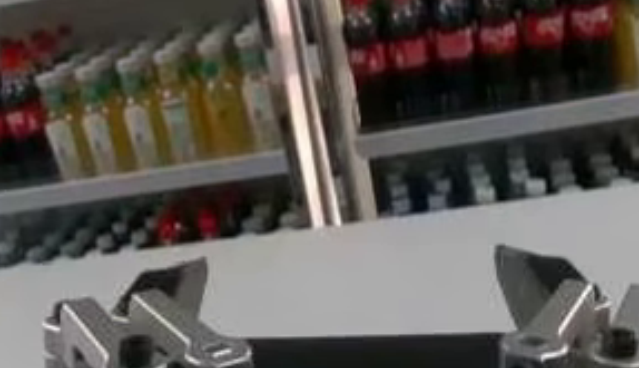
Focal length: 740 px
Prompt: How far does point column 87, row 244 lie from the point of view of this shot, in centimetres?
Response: Around 145.7 cm.

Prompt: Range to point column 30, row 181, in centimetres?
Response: Around 133.9 cm.

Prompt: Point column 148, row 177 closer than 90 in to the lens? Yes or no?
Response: Yes.

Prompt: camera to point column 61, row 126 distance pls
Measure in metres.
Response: Maybe 1.286 m.

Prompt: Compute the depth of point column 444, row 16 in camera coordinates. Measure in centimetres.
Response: About 114.3 cm.

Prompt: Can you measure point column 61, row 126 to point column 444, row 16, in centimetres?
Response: Best guess: 68.0 cm.

